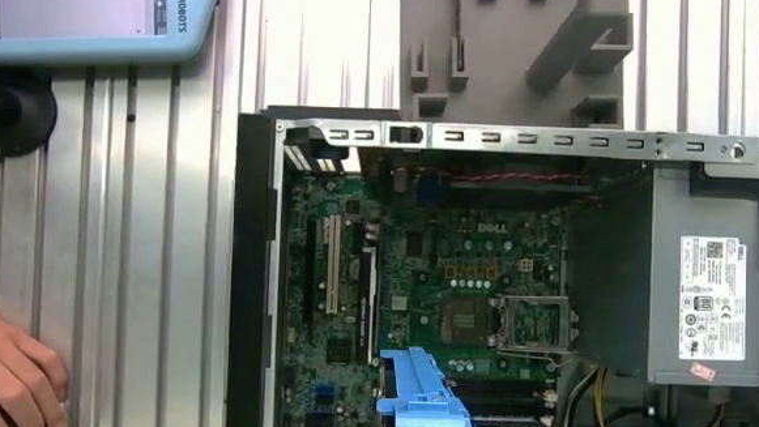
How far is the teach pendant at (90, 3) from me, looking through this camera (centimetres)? It's roughly 45.4 cm from the lens.
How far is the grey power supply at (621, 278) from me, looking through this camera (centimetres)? It's roughly 36.5 cm from the lens.
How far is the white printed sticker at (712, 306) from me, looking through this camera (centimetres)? It's roughly 32.4 cm from the lens.
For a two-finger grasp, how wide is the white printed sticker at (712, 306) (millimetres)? Maybe 41 mm.
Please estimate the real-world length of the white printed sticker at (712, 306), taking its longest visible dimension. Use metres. About 0.077 m.
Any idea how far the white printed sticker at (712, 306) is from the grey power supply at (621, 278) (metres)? Looks like 0.060 m.
